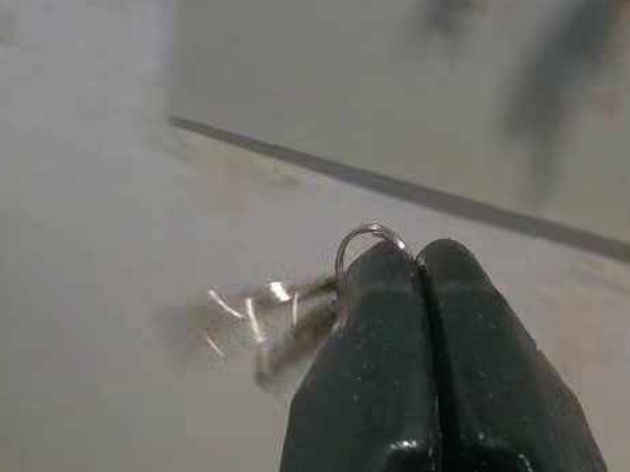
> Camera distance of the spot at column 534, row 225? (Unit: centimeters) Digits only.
27.0
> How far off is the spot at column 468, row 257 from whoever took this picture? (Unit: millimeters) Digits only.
89
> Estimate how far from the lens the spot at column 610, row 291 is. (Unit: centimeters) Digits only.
26.3
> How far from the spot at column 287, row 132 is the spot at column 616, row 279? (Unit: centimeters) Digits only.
19.4
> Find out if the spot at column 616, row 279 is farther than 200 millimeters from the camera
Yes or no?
Yes.
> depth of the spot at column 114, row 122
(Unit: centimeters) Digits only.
39.9
